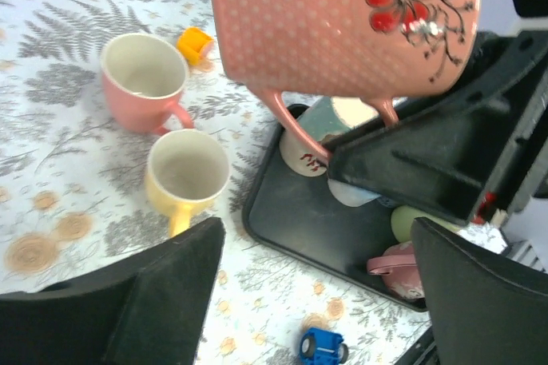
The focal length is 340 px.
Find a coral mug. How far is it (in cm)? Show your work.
Position in the image: (144, 69)
Endpoints: (142, 34), (149, 132)
Apparent size = √((149 − 142)² + (132 − 34)²) = 98 px
True size ≈ 10.9 cm
Depth = focal length × true size ÷ apparent size = 340 × 10.9 ÷ 98 = 37.8 cm
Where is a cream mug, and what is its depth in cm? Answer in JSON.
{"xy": [187, 164], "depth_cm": 41.0}
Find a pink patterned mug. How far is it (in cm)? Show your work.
Position in the image: (368, 41)
Endpoints: (225, 72), (461, 72)
Apparent size = 461 − 225 = 236 px
True size ≈ 10.0 cm
Depth = focal length × true size ÷ apparent size = 340 × 10.0 ÷ 236 = 14.4 cm
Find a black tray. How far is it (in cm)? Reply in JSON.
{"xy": [333, 235], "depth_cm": 52.2}
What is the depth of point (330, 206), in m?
0.538
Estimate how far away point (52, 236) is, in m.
0.347
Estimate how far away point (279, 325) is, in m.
0.432
